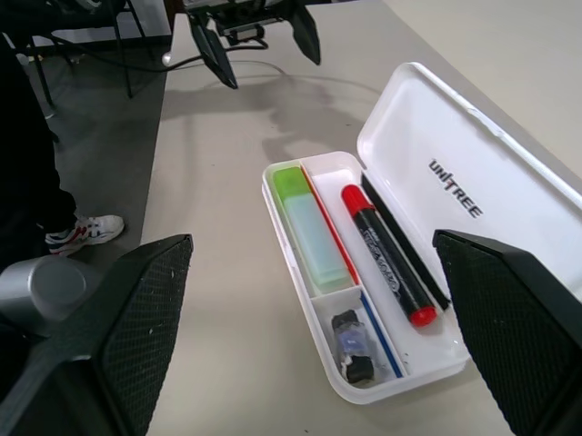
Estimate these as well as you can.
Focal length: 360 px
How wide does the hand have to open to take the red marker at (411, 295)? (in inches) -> 0.7 inches
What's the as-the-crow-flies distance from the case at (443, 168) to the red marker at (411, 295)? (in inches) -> 3.3 inches
